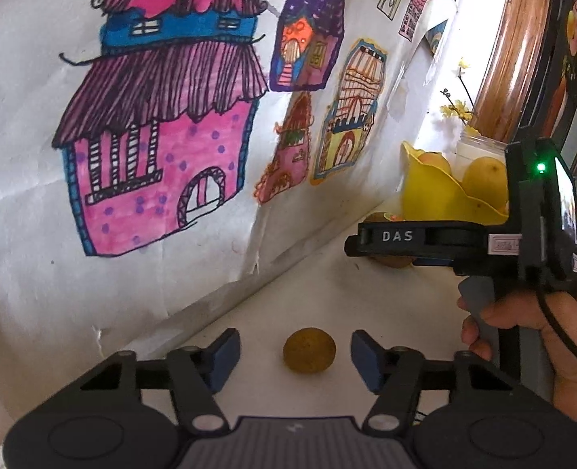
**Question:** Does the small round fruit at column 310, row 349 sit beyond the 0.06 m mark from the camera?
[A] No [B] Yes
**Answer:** [B]

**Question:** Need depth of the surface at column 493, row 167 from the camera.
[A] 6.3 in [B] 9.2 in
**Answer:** [B]

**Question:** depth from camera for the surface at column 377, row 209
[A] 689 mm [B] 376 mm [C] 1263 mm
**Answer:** [B]

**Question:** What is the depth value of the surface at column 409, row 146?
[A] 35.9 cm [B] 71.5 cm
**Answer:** [A]

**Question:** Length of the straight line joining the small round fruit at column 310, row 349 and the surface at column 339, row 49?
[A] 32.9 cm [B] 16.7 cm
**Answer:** [B]

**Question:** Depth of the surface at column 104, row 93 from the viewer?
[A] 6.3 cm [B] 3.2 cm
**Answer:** [A]

